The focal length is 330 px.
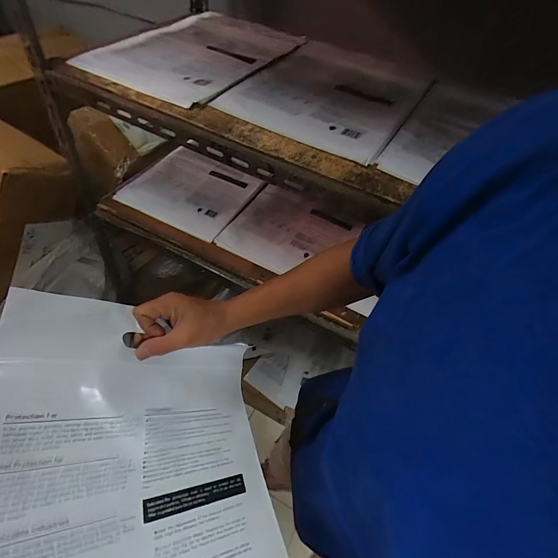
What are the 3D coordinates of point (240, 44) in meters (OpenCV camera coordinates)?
(-0.097, -0.582, 0.817)

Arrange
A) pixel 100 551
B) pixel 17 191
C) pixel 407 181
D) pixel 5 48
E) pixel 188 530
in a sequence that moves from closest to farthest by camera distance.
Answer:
pixel 100 551 < pixel 188 530 < pixel 407 181 < pixel 17 191 < pixel 5 48

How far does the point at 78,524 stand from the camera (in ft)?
0.958

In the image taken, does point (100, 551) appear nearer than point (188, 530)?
Yes

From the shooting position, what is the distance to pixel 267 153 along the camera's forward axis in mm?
525

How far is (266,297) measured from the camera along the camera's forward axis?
0.434 metres

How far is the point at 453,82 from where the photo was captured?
76.1 centimetres

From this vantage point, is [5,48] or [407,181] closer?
[407,181]

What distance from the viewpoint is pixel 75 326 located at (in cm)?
35.0

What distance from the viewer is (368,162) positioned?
0.530 meters

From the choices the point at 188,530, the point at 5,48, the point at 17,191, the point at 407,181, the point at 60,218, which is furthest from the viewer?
the point at 5,48

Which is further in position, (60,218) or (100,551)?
(60,218)

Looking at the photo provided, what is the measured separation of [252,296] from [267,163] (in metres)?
0.226

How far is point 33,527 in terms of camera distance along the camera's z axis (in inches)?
10.63

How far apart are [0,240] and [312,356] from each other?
3.430ft

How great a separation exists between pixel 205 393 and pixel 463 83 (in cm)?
87.2

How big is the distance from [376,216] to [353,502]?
14.31 inches

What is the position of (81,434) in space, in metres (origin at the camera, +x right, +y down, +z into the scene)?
(-0.196, 0.154, 0.325)

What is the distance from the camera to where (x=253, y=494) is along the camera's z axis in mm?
404

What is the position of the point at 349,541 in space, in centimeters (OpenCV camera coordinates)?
(6.6, 24.6, 30.9)

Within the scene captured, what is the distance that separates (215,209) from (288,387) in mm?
780

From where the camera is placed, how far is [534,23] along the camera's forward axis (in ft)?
2.441

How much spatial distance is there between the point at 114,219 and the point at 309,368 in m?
0.885
